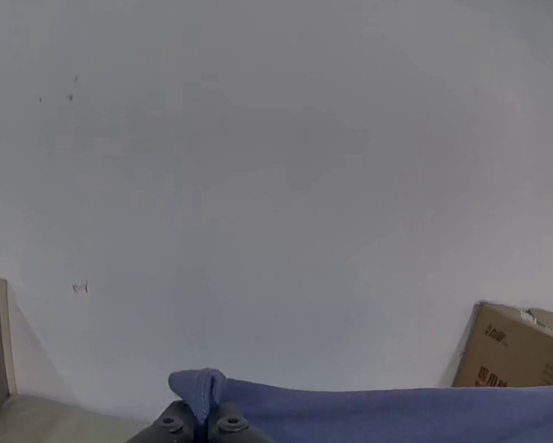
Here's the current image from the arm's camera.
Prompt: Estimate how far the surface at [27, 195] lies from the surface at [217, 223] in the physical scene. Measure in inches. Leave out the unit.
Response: 22.0

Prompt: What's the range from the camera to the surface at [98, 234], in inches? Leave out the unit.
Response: 29.7

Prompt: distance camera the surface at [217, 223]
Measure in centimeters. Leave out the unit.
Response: 80.4

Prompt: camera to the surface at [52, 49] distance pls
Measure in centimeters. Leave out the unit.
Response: 71.1

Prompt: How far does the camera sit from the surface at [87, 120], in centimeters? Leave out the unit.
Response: 73.9

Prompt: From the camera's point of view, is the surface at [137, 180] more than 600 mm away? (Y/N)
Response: Y.

